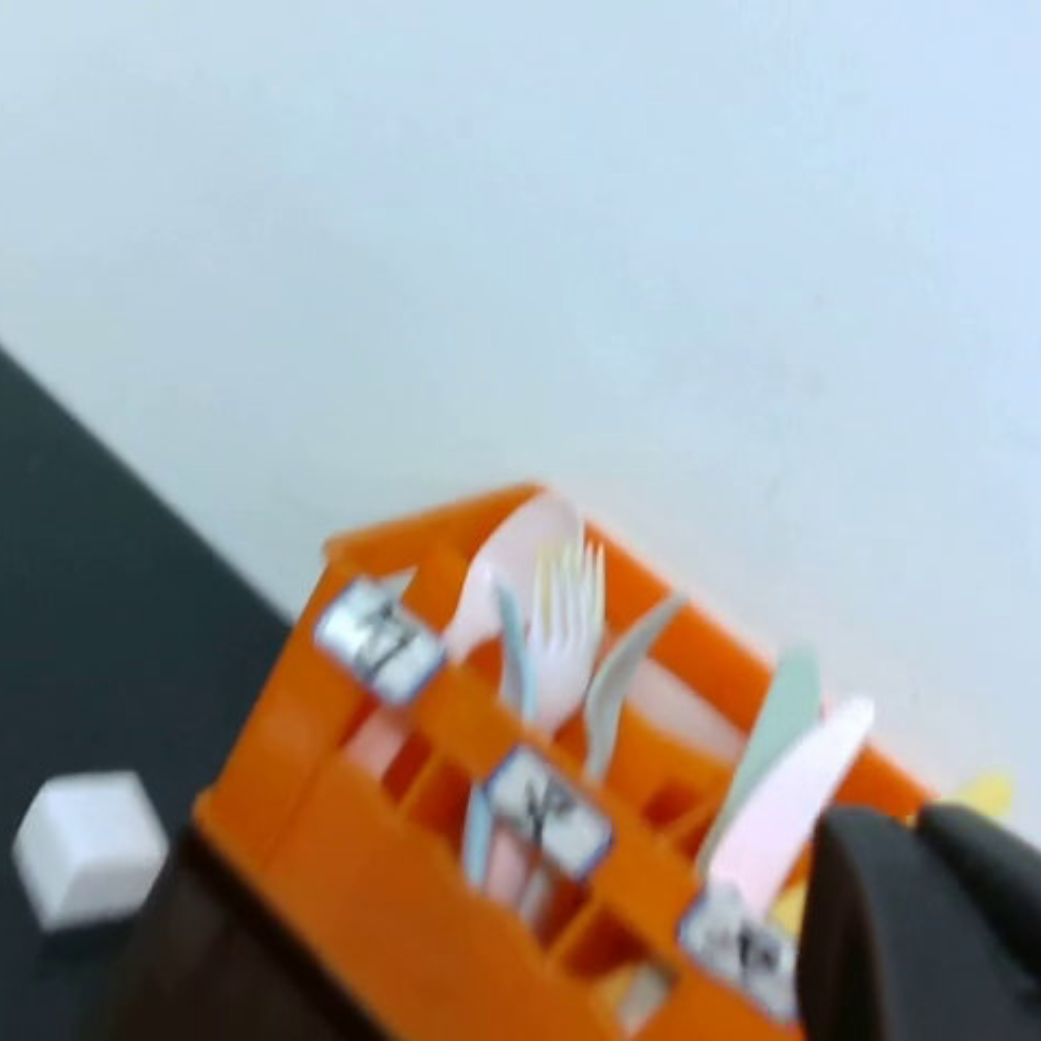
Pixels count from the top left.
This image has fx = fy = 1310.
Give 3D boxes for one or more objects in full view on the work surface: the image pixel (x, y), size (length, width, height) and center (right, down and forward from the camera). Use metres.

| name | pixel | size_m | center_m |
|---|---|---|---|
| white cube | [90, 849] | [0.038, 0.036, 0.027] | [-0.139, 0.107, 0.411] |

